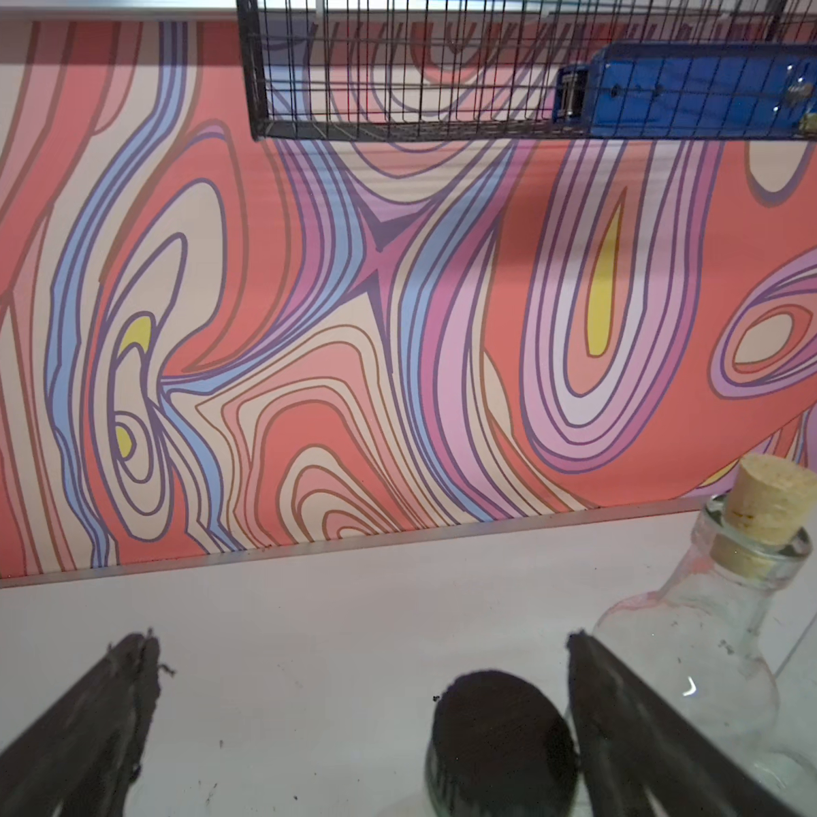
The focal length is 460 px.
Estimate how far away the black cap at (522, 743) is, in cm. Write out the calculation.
Real size ~ 2.8 cm
Endpoints: (429, 743), (573, 743)
Apparent size = 573 - 429 = 144 px
Depth = focal length * real size / apparent size = 460 * 2.8 / 144 = 8.9 cm
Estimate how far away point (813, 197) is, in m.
0.430
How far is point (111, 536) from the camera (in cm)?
49.1
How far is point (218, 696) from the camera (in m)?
0.372
